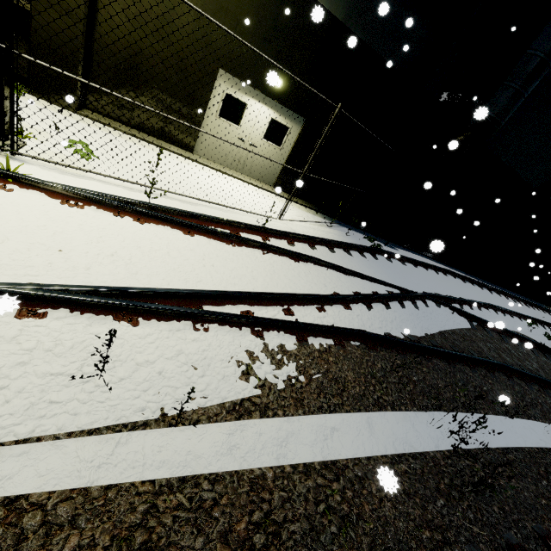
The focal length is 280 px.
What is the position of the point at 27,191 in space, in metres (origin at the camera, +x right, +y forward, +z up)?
(-3.26, 3.63, 1.11)

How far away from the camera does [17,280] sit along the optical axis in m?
2.65

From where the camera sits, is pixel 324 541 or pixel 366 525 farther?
pixel 366 525

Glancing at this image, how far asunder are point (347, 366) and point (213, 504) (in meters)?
2.51

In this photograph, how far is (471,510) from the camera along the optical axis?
3.11 meters

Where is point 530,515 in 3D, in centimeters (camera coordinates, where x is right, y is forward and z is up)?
(318, 344, -299)

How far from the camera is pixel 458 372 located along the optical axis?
5.52m

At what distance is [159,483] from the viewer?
2086 millimetres

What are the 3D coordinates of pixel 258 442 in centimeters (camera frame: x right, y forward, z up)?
(-16, 269, -164)

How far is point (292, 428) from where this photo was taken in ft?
9.79

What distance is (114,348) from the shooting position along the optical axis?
2592 mm

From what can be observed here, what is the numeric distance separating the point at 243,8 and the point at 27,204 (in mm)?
7312

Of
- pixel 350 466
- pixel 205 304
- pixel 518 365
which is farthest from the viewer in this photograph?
pixel 518 365

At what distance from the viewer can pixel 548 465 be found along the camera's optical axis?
4.62m

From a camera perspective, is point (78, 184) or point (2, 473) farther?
point (78, 184)

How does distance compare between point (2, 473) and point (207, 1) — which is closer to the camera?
point (2, 473)

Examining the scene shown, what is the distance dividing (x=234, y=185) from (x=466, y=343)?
778 cm

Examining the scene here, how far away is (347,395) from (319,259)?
3.14 m

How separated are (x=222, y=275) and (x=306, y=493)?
2865 mm

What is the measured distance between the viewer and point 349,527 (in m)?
2.39

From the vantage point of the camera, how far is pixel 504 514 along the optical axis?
326cm

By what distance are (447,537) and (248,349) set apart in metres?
2.69

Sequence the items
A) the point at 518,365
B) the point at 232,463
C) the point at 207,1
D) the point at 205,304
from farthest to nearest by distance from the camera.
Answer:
the point at 518,365 > the point at 207,1 > the point at 205,304 > the point at 232,463
